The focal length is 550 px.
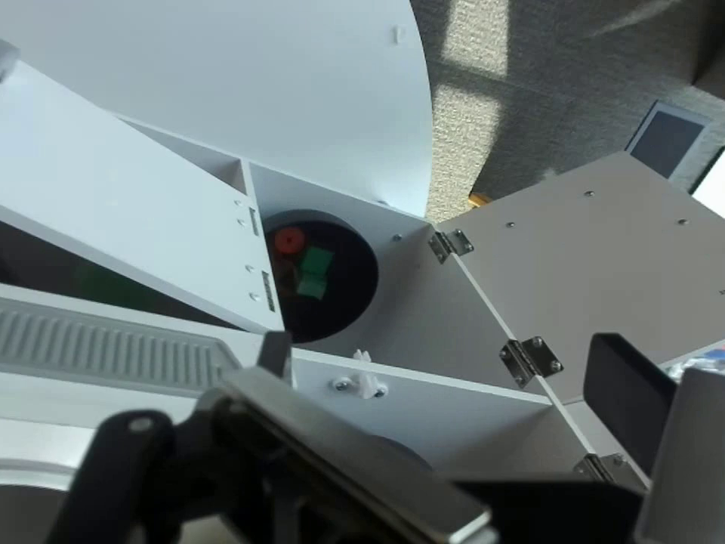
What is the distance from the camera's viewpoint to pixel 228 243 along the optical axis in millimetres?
390

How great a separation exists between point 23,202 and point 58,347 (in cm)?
7.5

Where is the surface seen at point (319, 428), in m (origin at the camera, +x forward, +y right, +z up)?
(0.095, -0.007, -0.027)

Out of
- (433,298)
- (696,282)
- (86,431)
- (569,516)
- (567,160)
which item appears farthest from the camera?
(567,160)

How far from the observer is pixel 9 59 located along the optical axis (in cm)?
32.6

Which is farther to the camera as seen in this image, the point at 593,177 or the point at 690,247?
the point at 593,177

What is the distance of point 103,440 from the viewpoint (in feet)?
0.306

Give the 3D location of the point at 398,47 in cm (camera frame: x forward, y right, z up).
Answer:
(62.1, 3.9, 25.0)

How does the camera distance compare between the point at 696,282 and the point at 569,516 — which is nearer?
the point at 569,516

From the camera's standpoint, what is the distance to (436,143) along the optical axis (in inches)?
60.73

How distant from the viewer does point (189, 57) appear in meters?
0.544

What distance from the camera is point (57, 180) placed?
30.1 cm

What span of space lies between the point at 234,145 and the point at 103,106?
0.134 m

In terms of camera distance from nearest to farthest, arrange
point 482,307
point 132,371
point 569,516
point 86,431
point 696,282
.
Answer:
point 569,516
point 86,431
point 132,371
point 696,282
point 482,307

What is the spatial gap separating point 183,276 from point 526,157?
4.859 feet

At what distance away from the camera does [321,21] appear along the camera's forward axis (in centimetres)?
57.3

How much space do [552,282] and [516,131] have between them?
44.47 inches

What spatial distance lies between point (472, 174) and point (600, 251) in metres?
1.110

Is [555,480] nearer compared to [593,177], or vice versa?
[555,480]

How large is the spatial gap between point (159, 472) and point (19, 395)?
17.5 cm

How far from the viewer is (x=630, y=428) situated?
0.143m

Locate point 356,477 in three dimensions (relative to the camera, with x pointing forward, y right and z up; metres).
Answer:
(0.082, -0.001, -0.031)

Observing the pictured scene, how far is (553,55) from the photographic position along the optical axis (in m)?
1.464
